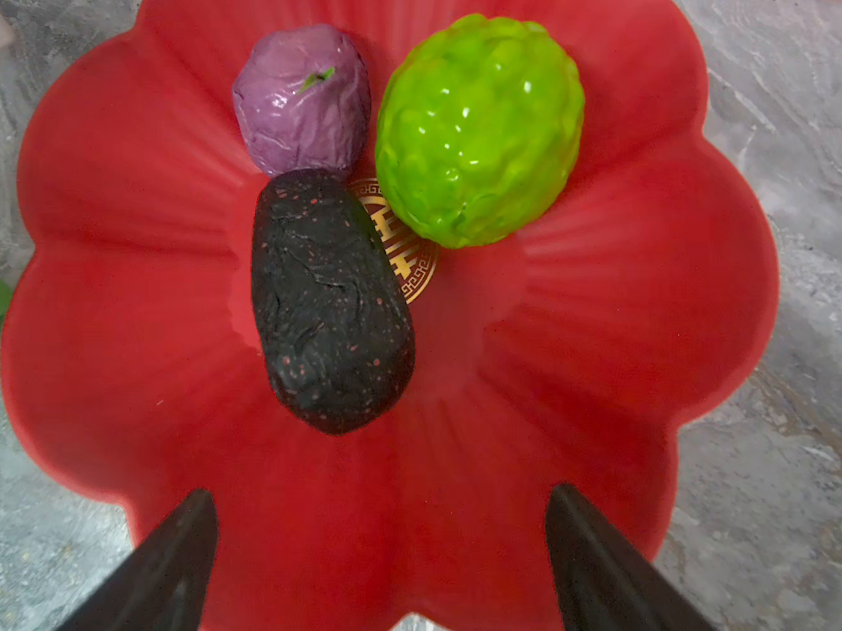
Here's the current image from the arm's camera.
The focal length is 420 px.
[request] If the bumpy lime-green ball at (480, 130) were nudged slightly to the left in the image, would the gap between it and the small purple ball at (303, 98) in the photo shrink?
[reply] Yes
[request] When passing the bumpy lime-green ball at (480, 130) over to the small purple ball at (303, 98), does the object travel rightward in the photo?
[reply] No
